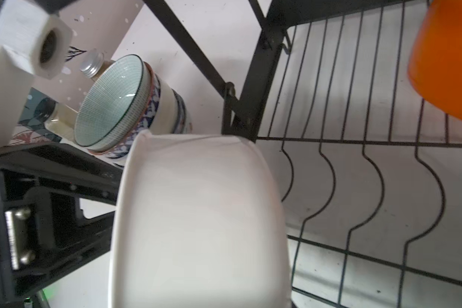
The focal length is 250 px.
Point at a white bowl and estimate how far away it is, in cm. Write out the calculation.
Location: (199, 279)
Opposite edges: (111, 259), (288, 265)
Size in the image = √((288 - 111)² + (265 - 259)²) = 177 px
Real size ≈ 5.1 cm
Distance = focal length · real size / size in the image = 250 · 5.1 / 177 = 7.2 cm
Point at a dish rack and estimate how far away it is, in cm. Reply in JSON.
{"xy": [425, 204], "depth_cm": 19.1}
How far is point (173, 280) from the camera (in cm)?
6.8
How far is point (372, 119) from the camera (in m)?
0.228
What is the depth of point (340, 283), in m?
0.204
